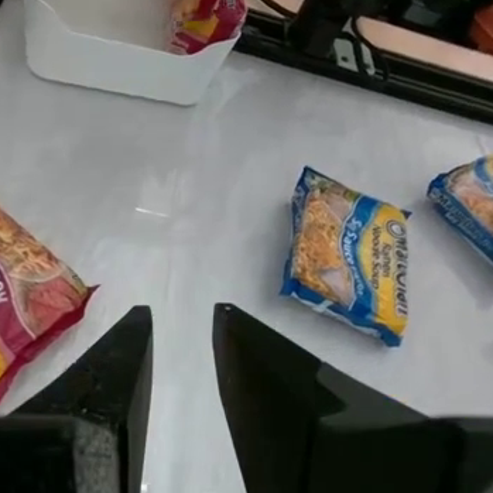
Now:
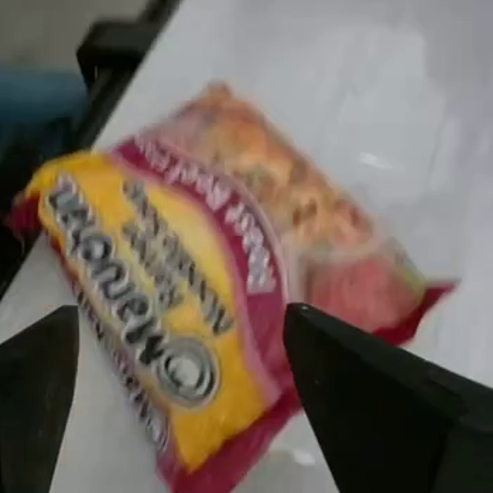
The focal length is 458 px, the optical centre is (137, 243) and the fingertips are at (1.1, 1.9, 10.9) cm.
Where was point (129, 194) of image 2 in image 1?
out of view
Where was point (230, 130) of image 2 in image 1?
out of view
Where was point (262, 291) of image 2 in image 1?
[0, 303]
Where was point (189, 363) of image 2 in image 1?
out of view
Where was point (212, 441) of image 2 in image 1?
out of view
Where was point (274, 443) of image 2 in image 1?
[12, 383]
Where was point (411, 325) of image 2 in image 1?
[81, 311]
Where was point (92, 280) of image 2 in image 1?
out of view
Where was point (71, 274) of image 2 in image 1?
out of view
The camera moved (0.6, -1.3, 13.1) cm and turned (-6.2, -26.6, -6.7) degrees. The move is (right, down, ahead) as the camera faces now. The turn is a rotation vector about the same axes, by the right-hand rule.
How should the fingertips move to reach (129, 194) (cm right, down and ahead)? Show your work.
Match in image 1: out of view, so can't triangulate
Depth: about 16.9 cm
Right of the camera = (x - centre x) * depth / focal length = (129 - 137) * 16.9 / 458 = -0.3 cm
Down from the camera = (y - centre y) * depth / focal length = (194 - 243) * 16.9 / 458 = -1.8 cm
From the fingertips = (right, down, depth) - fingertips = (-0.3, -1.8, 16.9) - (1.1, 1.9, 10.9) = (-1.4, -3.7, 6.0) cm
Would the fingertips close on that exact spot? no
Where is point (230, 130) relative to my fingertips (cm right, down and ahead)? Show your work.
Match in image 1: out of view, so can't triangulate
Depth: about 17.9 cm
Right of the camera = (x - centre x) * depth / focal length = (230 - 137) * 17.9 / 458 = 3.6 cm
Down from the camera = (y - centre y) * depth / focal length = (130 - 243) * 17.9 / 458 = -4.4 cm
From the fingertips = (right, down, depth) - fingertips = (3.6, -4.4, 17.9) - (1.1, 1.9, 10.9) = (2.5, -6.3, 7.0) cm
Would the fingertips close on that exact spot? no
